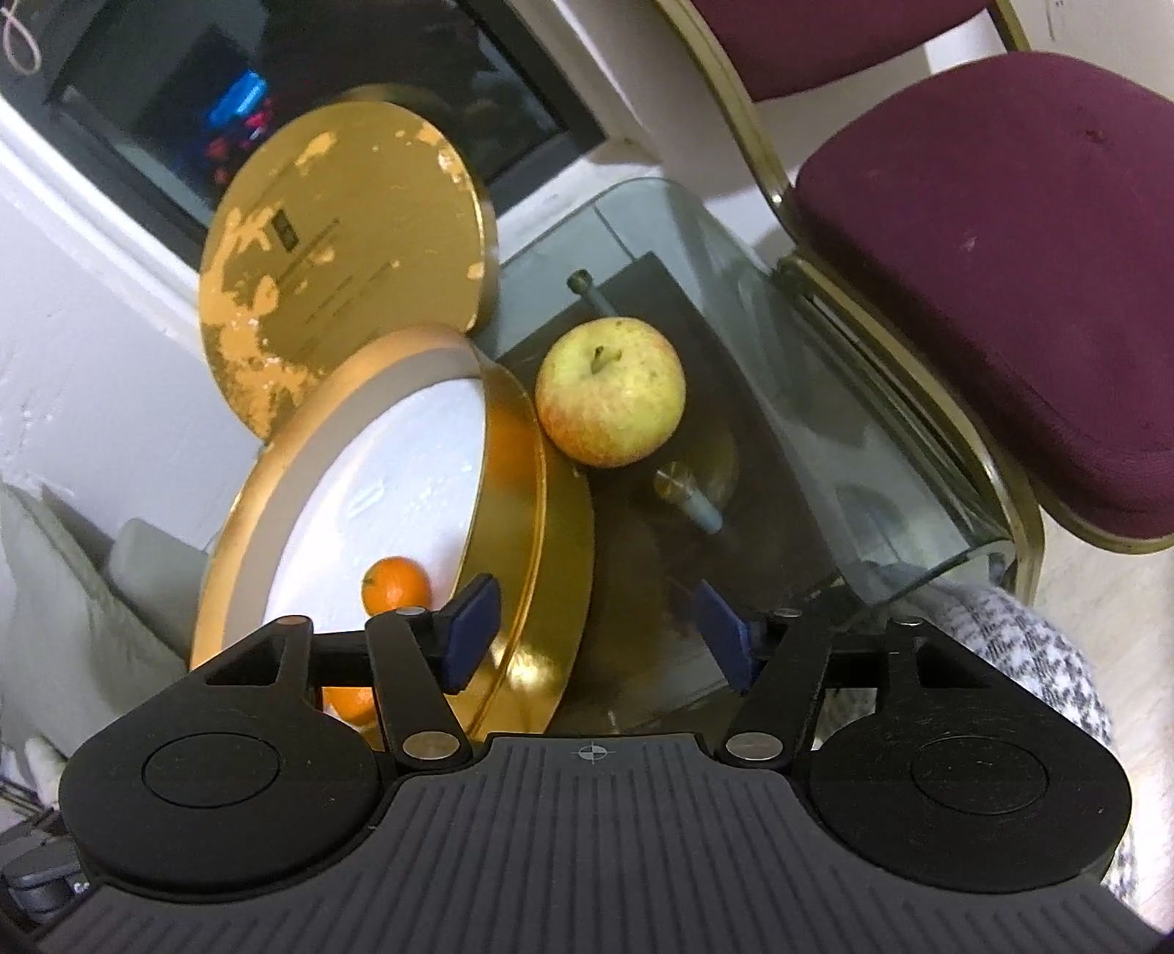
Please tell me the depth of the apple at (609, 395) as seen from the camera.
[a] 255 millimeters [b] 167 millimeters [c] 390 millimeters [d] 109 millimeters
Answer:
[a] 255 millimeters
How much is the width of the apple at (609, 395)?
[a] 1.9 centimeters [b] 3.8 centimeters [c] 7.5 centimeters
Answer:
[c] 7.5 centimeters
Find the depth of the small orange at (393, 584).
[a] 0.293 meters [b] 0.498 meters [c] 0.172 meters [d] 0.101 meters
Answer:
[a] 0.293 meters
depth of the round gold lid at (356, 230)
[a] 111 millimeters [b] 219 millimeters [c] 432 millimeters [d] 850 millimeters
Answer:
[c] 432 millimeters
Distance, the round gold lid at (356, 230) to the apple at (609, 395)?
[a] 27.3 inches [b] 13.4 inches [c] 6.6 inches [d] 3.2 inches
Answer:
[b] 13.4 inches
